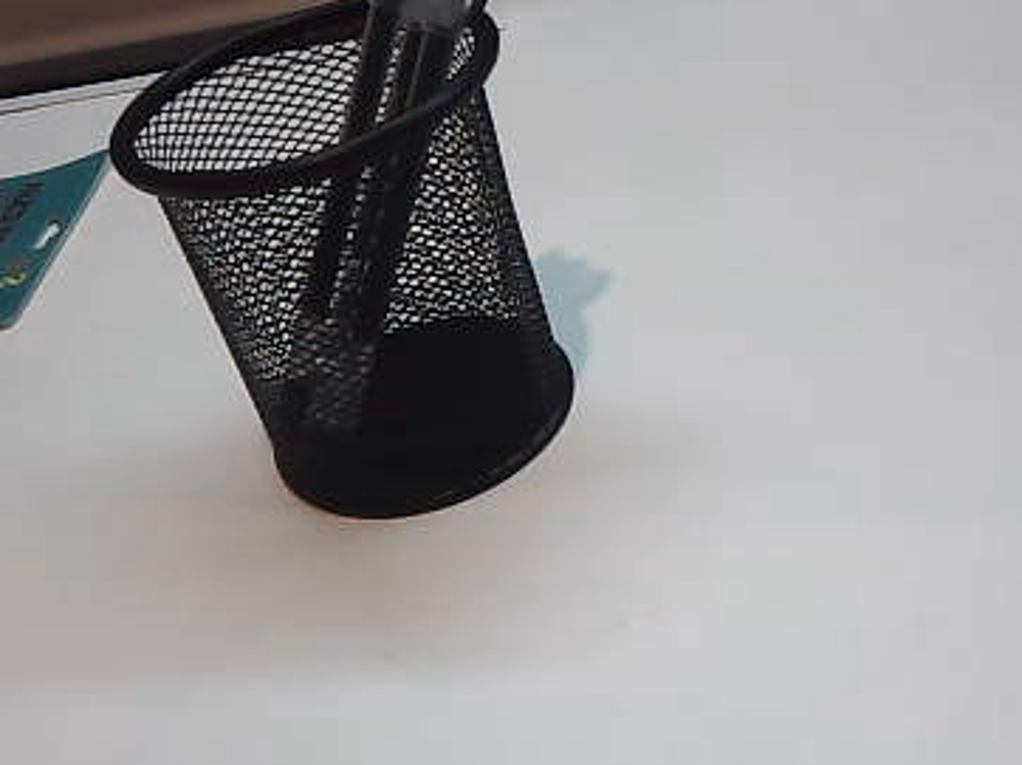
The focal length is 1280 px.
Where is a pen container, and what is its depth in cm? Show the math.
Location: (405, 388)
Edge pixels: (280, 21), (442, 506)
Apparent span = sqrt((442 - 280)^2 + (506 - 21)^2) = 511 px
Real span ≈ 12.9 cm
Depth = focal length * real span / apparent span = 1280 * 12.9 / 511 = 32.3 cm
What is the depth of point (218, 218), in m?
0.265
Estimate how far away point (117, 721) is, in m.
0.286
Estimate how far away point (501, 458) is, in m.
0.320
